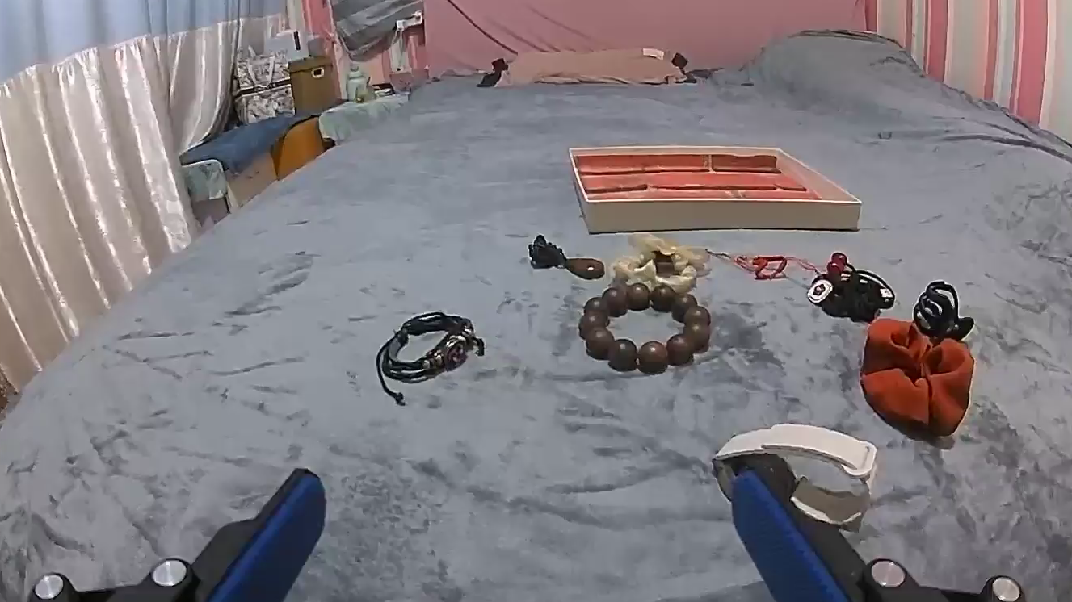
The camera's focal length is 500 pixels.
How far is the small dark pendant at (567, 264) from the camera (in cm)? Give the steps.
Actual size: about 7.0 cm
Edge pixels: (527, 246), (600, 279)
Size in pixels = sqrt((600 - 527)^2 + (279 - 246)^2) = 80 px
Distance from the camera = focal length * actual size / size in pixels = 500 * 7.0 / 80 = 43.8 cm
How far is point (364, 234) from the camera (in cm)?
54.0
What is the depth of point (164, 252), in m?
1.338
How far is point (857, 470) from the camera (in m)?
0.178
